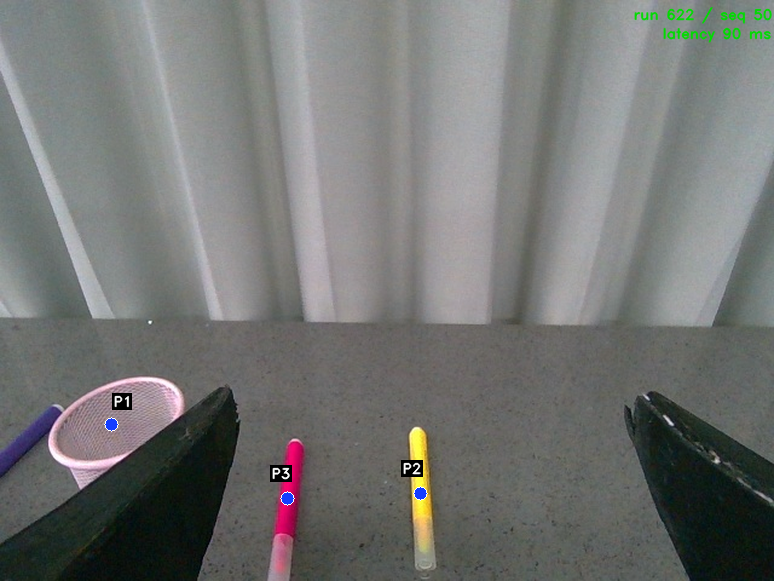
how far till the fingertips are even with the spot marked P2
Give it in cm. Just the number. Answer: 18.8
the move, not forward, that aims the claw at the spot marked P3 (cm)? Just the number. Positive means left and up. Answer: (9.2, -27.6)
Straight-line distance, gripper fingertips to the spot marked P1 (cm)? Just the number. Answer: 34.4
